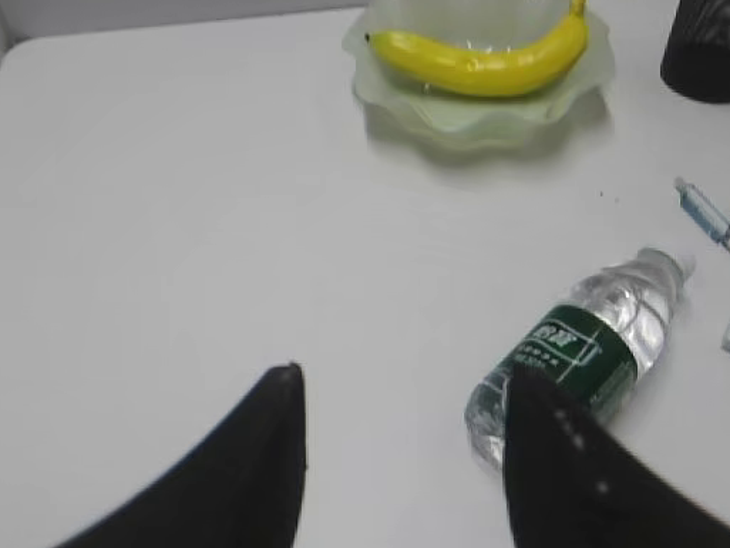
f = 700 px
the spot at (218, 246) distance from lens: 48.9 centimeters
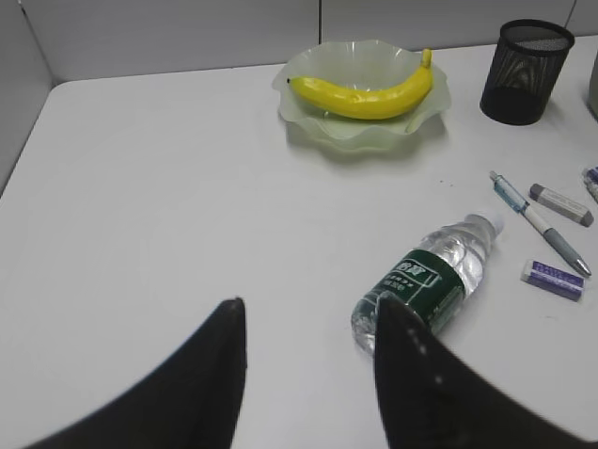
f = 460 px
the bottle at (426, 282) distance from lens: 35.1 centimeters
